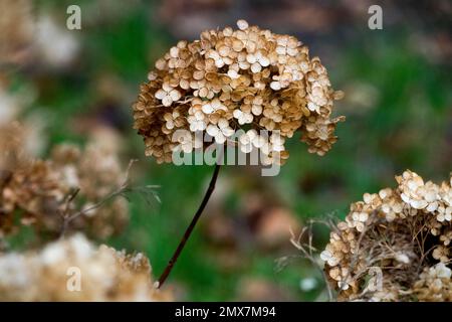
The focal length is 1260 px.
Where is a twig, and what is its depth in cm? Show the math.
Pixel: (190, 227)
Edge pixels: (159, 288), (220, 164)
Span in pixels = sqrt((220 - 159)^2 + (288 - 164)^2) = 138 px
Real span: about 9.5 cm
Distance = focal length * real span / span in pixels = 1260 * 9.5 / 138 = 86.7 cm
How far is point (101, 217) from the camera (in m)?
1.082
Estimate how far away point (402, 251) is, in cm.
83.6
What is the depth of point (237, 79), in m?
0.850
